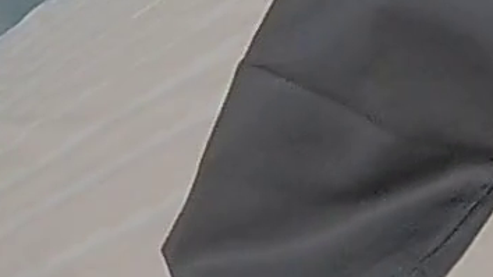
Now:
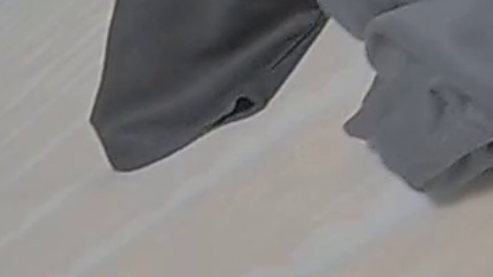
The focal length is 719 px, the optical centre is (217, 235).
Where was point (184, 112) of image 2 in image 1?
[295, 270]
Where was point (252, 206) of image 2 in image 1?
out of view
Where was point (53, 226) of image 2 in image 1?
out of view
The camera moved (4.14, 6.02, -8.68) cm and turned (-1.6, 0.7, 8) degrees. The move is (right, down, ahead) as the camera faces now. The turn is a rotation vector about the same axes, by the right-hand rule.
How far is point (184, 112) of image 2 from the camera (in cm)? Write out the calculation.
In image 1: (295, 270)
Lens distortion: small
Without the rotation = (295, 270) rotated by (1.6, -0.7, -8) degrees = (289, 239)
Shift in y = 239 - 112 = 127 px
Pixels from centre = 239 - 235 = 4 px
Depth = (focal length * move down - pixels from centre * move ahead) / shift = (719 * 6.02 - 4 * (-8.68)) / 127 = (4328.38 - (-34.72)) / 127 = 4363.1 / 127 = 34.4 cm
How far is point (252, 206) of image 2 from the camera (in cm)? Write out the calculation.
In image 1: out of view, so can't triangulate
Estimated depth ≈ 26.2 cm
